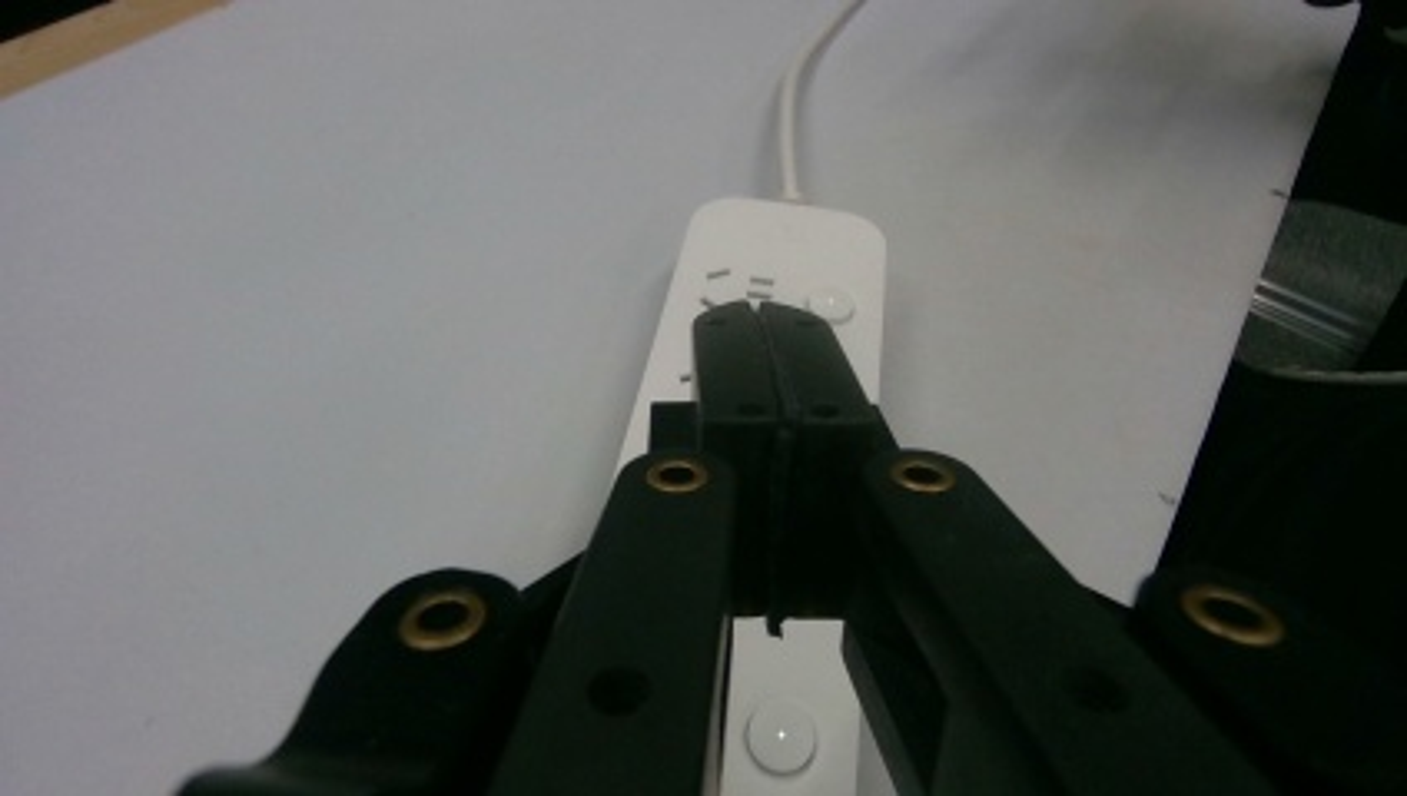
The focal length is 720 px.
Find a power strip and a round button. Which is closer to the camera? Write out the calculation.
Power strip: at (778, 253), depth ≈ 24.2 cm
Round button: at (778, 724), depth ≈ 15.7 cm
Comparison: 15.7 < 24.2
Closer: round button
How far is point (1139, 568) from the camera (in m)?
0.210
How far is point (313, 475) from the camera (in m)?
0.226
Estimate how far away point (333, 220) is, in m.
0.298
